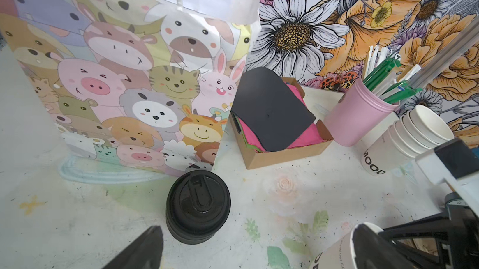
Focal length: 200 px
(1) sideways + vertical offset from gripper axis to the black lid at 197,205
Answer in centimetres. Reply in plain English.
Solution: The alignment correction needed for the black lid at 197,205 in gripper coordinates is 8.2 centimetres to the left and 11.6 centimetres down.
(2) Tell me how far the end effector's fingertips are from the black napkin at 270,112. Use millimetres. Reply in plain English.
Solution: The straight-line distance between the gripper tips and the black napkin at 270,112 is 347 millimetres.
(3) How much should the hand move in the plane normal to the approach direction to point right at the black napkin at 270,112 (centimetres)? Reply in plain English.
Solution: In the tool frame, pointing the fingers straight at the black napkin at 270,112 calls for a shift of 2.4 centimetres to the right and 8.0 centimetres down.
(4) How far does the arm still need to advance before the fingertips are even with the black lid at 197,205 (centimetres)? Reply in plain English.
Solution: The approach depth from the fingertips to the black lid at 197,205 is about 12.5 centimetres.
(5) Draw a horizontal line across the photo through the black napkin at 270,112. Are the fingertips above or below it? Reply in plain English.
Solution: The fingertips appear below the black napkin at 270,112 in the photo.
